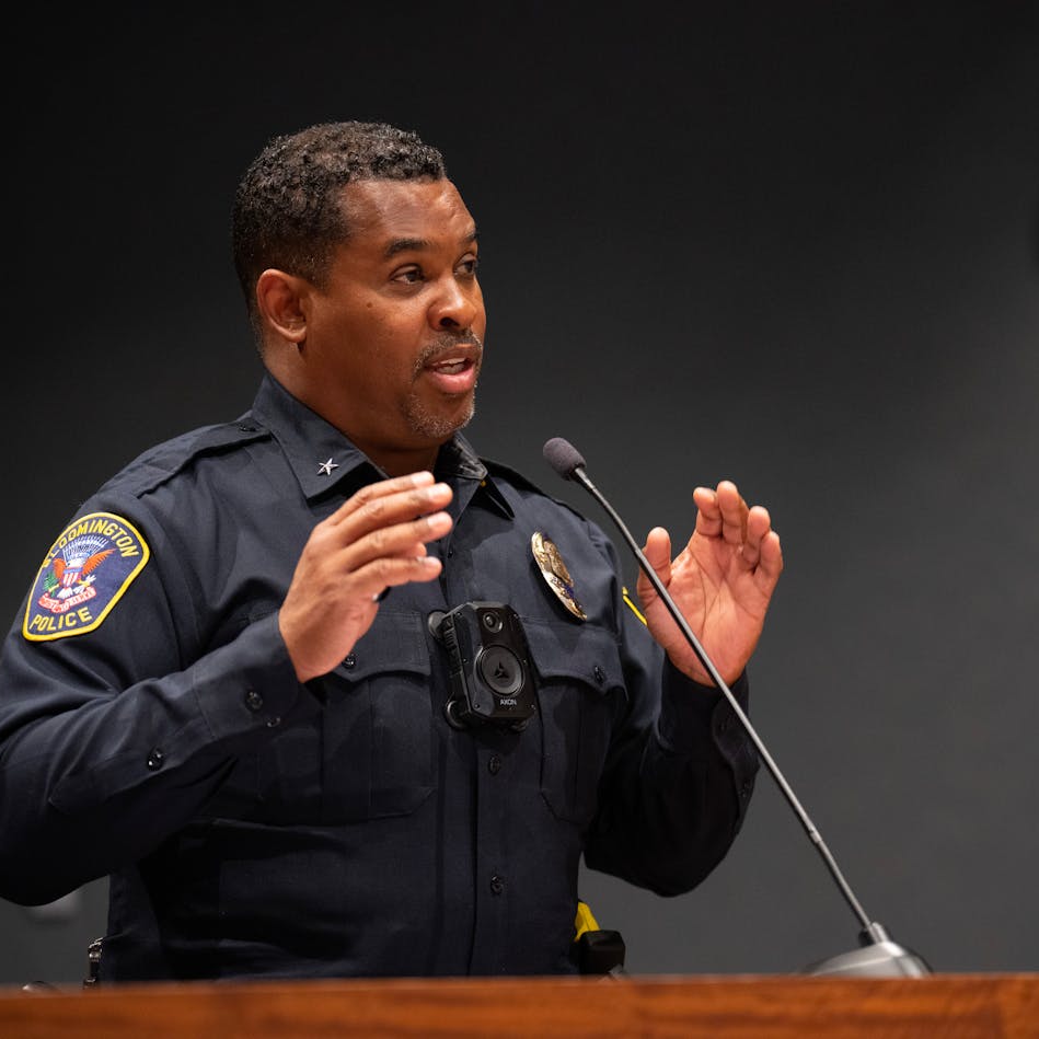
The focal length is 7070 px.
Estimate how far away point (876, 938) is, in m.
4.543
